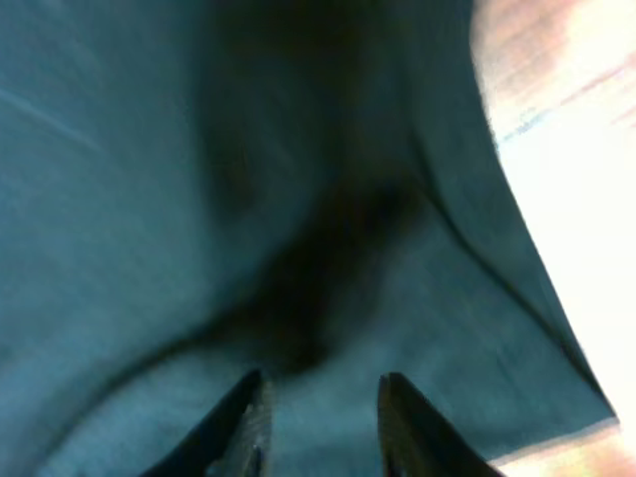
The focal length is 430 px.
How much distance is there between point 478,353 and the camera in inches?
5.78

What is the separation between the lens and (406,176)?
0.111 m

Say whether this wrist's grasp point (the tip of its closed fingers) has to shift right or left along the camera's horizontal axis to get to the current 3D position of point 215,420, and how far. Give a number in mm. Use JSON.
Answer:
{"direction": "left", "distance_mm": 17}

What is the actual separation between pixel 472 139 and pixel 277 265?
0.210 ft

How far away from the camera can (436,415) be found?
0.231 ft

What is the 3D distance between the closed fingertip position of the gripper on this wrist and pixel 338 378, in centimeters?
6.4

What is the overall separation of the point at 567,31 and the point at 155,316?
13.8 centimetres

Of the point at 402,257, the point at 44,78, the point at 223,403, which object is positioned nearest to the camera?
the point at 223,403

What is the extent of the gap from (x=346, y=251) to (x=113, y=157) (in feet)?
0.221

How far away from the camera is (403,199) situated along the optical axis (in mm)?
115

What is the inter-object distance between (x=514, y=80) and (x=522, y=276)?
0.194ft

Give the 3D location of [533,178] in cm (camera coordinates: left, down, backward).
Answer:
(-5.5, -1.6, -10.9)

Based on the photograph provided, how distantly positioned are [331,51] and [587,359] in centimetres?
13.4

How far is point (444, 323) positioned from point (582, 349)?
5.0 centimetres

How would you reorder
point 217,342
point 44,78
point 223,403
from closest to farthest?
point 223,403
point 44,78
point 217,342

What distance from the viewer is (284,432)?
17.7 centimetres

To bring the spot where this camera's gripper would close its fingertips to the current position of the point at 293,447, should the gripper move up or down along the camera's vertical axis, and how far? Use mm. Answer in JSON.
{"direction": "down", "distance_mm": 55}

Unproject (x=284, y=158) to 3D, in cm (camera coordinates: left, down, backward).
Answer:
(0.9, -2.0, -10.9)

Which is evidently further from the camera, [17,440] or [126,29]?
[17,440]

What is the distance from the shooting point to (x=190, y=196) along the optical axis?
0.117 meters

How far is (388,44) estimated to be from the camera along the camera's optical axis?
0.306 ft

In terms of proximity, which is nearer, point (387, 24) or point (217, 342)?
point (387, 24)

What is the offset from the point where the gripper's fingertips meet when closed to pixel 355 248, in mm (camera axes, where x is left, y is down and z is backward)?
(-10, -32, -29)

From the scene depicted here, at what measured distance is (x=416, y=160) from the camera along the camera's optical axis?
10.8cm

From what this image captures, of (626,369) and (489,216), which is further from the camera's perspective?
(626,369)

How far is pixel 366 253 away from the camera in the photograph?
0.125 meters

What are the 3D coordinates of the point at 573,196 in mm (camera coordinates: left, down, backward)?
(-67, -11, -112)
